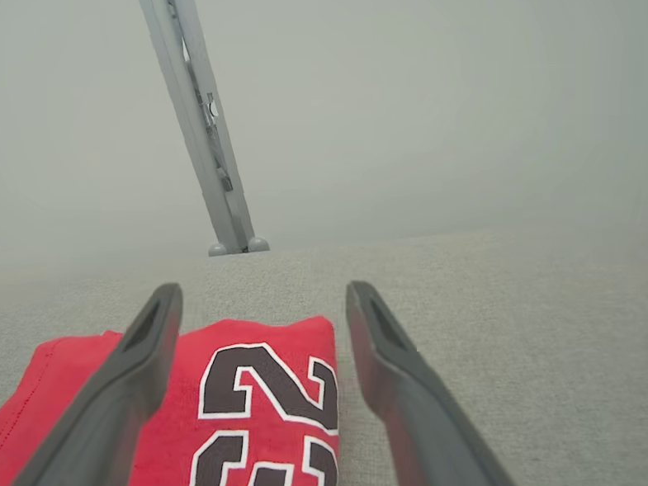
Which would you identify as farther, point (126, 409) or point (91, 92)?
point (91, 92)

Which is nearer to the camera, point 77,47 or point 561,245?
point 561,245

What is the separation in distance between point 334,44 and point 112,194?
45.2 cm

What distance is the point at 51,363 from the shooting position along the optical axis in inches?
9.09

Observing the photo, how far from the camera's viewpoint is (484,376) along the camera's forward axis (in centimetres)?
24.4

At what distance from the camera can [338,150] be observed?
647 millimetres

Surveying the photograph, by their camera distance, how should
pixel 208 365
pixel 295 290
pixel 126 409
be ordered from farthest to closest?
1. pixel 295 290
2. pixel 208 365
3. pixel 126 409

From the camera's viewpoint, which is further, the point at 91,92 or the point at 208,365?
the point at 91,92

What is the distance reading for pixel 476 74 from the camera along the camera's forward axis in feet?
1.91

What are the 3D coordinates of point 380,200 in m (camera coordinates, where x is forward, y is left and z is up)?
(0.681, -0.089, 0.069)

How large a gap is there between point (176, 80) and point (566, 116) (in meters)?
0.55

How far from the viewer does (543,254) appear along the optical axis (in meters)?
0.36

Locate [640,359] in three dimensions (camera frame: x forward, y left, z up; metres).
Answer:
(0.248, -0.175, -0.065)

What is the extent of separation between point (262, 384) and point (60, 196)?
70.7 cm

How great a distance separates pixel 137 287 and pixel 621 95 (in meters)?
0.65

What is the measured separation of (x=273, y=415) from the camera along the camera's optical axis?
180mm

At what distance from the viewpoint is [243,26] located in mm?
571

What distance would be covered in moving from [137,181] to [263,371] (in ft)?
1.95

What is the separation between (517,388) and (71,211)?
77.1cm

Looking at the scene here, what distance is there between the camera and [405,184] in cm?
66.6

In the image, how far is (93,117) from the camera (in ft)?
2.06

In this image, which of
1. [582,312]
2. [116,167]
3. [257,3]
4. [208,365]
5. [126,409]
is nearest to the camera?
[126,409]

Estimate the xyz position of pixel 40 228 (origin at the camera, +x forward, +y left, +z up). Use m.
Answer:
(0.737, 0.564, 0.032)
